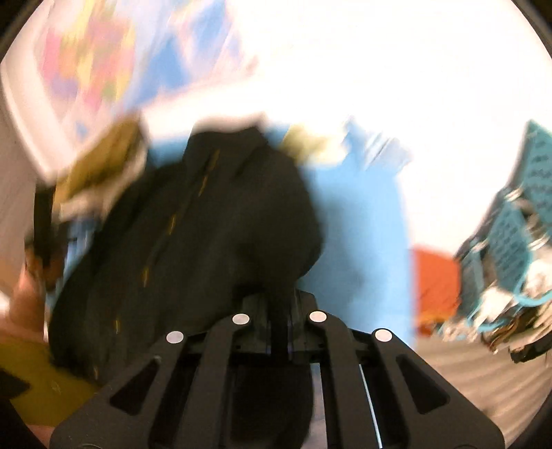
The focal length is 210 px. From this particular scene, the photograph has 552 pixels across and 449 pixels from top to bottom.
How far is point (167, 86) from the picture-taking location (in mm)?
362

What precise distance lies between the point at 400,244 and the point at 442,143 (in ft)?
0.93

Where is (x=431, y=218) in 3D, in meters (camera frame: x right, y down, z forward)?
(0.440, -0.012, 0.487)

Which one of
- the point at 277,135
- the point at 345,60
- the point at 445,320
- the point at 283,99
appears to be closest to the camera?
the point at 345,60

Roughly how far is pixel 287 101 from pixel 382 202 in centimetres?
25.6

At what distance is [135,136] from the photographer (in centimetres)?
43.6

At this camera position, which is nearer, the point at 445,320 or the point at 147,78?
the point at 147,78

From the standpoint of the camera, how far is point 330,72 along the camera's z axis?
0.971 feet

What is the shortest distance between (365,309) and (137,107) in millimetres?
645

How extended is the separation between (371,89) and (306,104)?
0.13m

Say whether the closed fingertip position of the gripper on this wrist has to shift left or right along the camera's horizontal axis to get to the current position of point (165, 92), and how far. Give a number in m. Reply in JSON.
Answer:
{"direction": "left", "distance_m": 0.257}

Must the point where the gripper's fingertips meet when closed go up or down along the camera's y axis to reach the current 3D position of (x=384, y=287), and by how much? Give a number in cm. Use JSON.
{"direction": "down", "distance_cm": 3.7}

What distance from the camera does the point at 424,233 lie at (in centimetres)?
54.2

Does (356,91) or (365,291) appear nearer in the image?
(365,291)

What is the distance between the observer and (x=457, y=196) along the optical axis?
40.1 centimetres

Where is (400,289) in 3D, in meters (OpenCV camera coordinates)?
(0.140, 0.075, 0.202)

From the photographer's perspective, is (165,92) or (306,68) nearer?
(306,68)

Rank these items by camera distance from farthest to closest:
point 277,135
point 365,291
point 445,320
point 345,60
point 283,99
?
point 445,320 > point 277,135 > point 283,99 > point 345,60 > point 365,291

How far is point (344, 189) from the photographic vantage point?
1.024 feet

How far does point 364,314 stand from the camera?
19.9cm

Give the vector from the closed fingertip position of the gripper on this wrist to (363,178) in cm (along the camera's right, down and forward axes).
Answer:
(14.0, -10.8, 19.1)

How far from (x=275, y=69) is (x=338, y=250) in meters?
0.33

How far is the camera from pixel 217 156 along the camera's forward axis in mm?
379

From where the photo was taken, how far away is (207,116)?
42.0cm

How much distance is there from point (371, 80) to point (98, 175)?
58.9cm

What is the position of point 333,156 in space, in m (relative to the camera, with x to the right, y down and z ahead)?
(0.113, -0.130, 0.402)

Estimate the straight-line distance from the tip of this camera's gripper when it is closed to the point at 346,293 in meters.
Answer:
0.12
